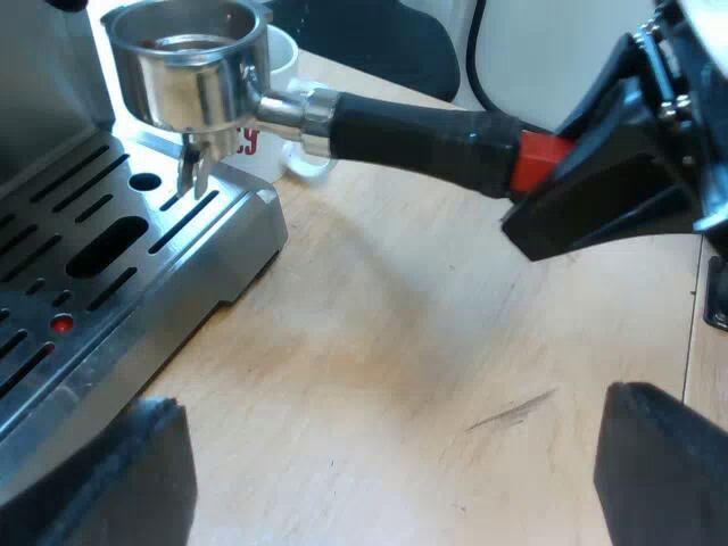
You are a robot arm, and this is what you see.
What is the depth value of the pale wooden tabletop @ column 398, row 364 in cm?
42.0 cm
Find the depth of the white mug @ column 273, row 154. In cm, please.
50.3 cm
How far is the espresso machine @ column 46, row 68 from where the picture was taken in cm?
39.1 cm
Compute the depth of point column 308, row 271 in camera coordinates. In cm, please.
46.5 cm
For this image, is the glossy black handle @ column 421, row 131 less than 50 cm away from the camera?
yes
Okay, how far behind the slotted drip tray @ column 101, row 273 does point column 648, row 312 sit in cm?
12.9 cm
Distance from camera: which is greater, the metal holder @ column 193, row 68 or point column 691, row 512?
the metal holder @ column 193, row 68
